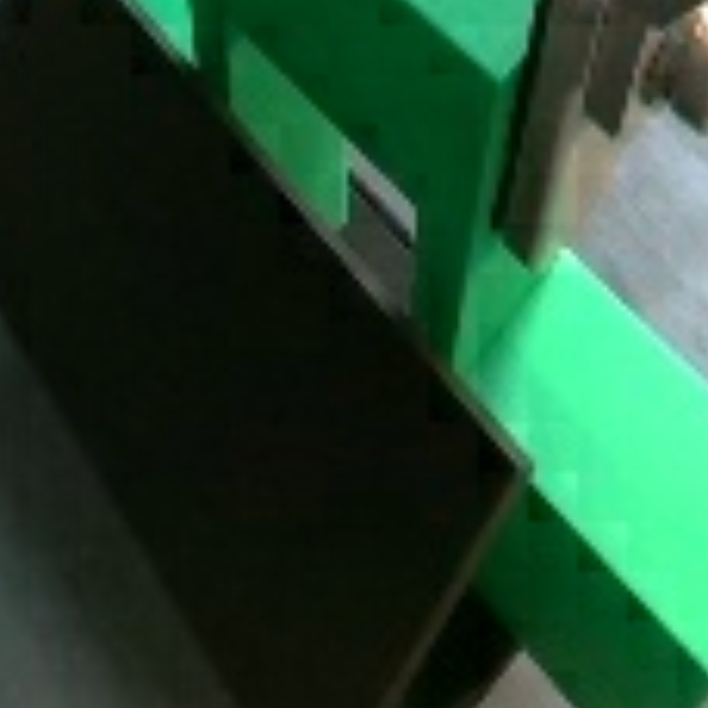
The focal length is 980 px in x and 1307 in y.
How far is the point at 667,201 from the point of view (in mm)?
404

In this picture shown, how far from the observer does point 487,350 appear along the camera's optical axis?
0.540 feet

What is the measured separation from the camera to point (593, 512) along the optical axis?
6.08 inches

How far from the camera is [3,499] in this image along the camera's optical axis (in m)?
0.14

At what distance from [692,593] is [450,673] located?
44 millimetres

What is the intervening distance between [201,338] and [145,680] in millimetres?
39

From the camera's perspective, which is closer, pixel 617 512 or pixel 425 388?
pixel 425 388

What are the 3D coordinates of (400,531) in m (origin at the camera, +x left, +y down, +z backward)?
(-0.006, 0.018, -0.135)

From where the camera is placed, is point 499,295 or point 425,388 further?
point 499,295

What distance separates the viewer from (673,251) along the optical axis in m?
0.39

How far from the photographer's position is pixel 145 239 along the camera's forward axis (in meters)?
0.16

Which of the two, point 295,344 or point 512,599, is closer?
point 295,344

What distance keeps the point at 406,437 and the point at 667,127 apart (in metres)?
0.33

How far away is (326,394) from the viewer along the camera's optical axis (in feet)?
0.46

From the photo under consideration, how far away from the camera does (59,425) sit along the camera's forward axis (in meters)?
0.16

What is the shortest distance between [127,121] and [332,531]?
6.3 cm

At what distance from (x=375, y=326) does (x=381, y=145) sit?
0.062ft

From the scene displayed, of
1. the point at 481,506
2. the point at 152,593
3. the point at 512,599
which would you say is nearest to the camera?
the point at 481,506

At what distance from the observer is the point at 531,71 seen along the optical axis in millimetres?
116

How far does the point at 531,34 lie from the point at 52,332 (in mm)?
94

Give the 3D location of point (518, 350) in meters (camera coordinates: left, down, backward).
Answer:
(-0.028, -0.001, -0.166)

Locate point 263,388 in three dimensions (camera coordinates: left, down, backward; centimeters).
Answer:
(1.3, 0.4, -14.6)

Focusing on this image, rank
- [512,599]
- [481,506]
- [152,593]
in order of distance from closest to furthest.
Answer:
[481,506]
[152,593]
[512,599]
